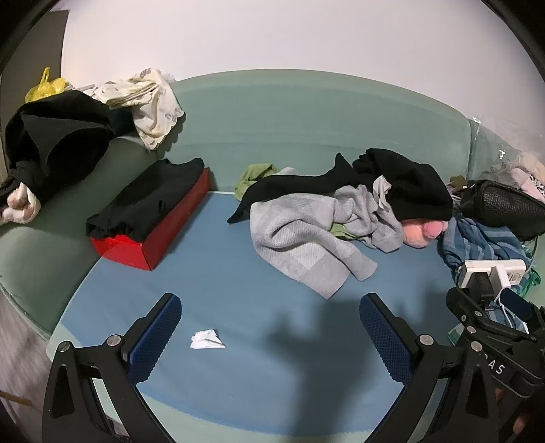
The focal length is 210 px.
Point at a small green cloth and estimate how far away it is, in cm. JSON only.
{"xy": [256, 171], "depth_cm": 61.1}
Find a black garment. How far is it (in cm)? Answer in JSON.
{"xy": [146, 200], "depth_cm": 41.7}
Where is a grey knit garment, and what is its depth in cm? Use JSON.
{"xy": [290, 226], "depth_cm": 36.8}
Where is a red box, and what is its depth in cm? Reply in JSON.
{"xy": [144, 256], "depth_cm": 38.1}
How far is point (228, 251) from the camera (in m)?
0.467
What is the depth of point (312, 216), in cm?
40.4
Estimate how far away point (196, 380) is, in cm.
23.8
